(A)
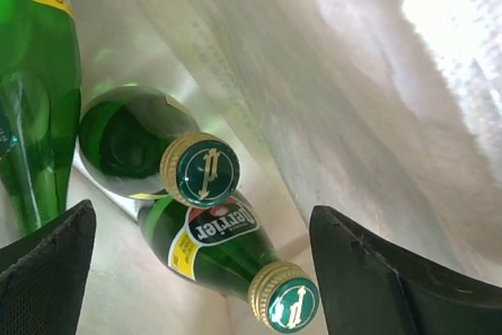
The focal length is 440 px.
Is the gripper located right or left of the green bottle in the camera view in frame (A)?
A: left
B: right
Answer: B
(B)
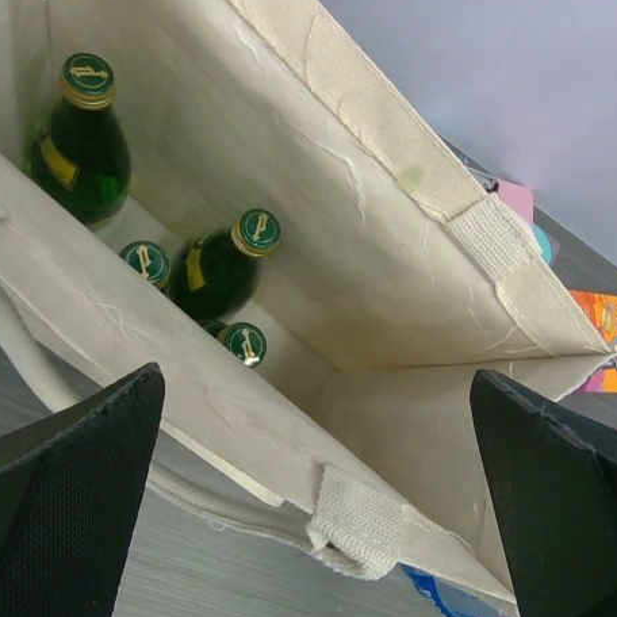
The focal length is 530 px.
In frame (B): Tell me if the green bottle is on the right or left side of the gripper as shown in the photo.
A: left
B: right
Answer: A
